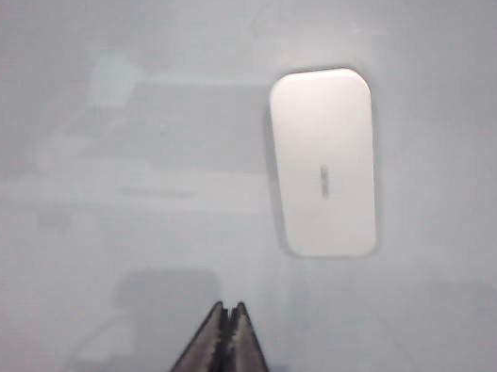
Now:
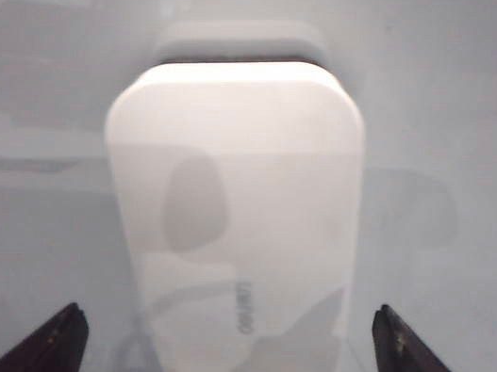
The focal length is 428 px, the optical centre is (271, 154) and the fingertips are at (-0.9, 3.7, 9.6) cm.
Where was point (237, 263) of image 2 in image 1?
[320, 156]
